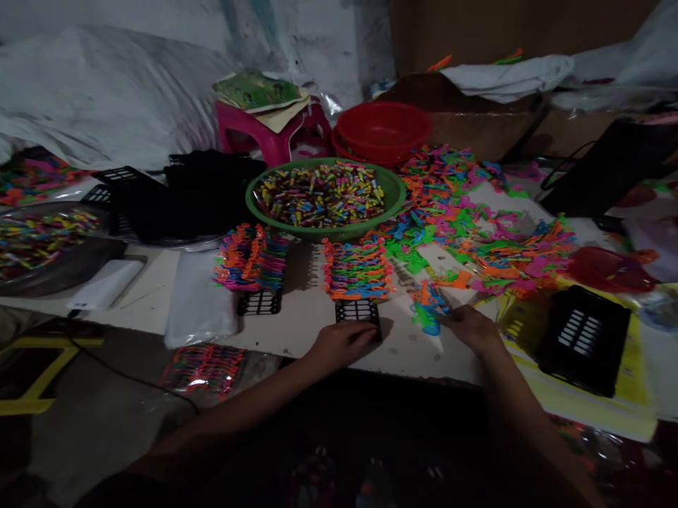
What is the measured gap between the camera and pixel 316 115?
2.070ft

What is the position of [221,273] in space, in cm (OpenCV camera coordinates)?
(-19.0, 4.3, 36.4)

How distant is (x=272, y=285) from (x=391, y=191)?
40.1cm

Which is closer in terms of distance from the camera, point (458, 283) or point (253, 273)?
point (253, 273)

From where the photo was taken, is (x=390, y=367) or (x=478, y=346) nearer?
(x=478, y=346)

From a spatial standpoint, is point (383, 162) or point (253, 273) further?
point (383, 162)

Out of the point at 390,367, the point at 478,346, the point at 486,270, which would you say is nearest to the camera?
the point at 478,346

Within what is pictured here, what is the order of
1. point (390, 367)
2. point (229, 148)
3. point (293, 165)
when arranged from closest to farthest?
point (390, 367) < point (293, 165) < point (229, 148)

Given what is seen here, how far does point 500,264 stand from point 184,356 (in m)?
1.033

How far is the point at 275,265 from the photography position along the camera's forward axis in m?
0.418

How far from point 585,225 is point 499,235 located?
26.0 centimetres

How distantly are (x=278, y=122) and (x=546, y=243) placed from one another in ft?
2.375

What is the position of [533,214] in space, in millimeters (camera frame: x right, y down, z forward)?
(543, -145, 621)

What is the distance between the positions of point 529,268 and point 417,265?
225 millimetres

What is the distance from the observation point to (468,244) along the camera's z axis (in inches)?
21.54

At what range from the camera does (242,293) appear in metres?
0.470

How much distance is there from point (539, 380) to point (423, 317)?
8.25 inches

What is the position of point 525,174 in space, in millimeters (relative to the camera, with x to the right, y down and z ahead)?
(628, -353, 750)

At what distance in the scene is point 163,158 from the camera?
619mm

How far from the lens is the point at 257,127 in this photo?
0.583m

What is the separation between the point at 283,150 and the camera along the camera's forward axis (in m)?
0.614

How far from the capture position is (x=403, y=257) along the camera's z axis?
0.524 metres

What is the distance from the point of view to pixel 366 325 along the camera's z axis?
1.128 ft
